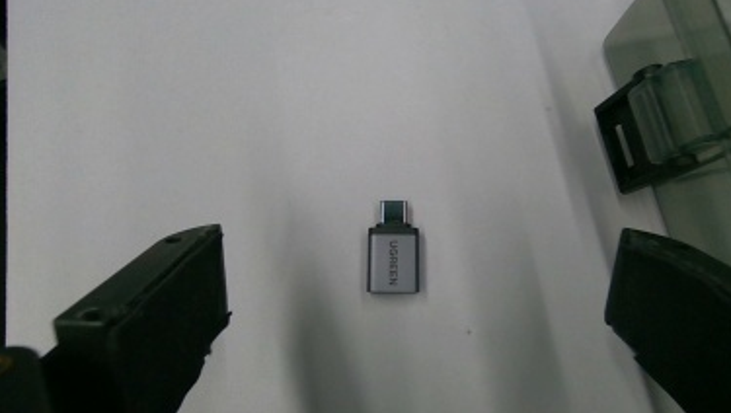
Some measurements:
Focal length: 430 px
which one is more distant the spot at 525,337 or the spot at 49,98
Format: JSON
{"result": "spot at 49,98"}

Range to the spot at 538,80? Report lengths in centimetres. Round it. Format: JSON
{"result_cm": 13}

If I'm looking through this camera, how far away is the spot at 61,47? Report lengths in centimetres. Round it. Format: JSON
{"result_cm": 15}

How far away does the spot at 379,102 sit from the point where this was shot? Report lengths in centimetres. Round it. Format: JSON
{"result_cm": 14}

does the spot at 47,75 sit further than 6.8cm away from the lens
Format: JSON
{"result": true}

What is the true 3D distance from the spot at 49,98 to the spot at 379,102? Report lengths in centimetres. Round it. Format: JSON
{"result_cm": 11}

The spot at 47,6 — depth? Report lengths in centimetres. Round it. Format: JSON
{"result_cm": 15}

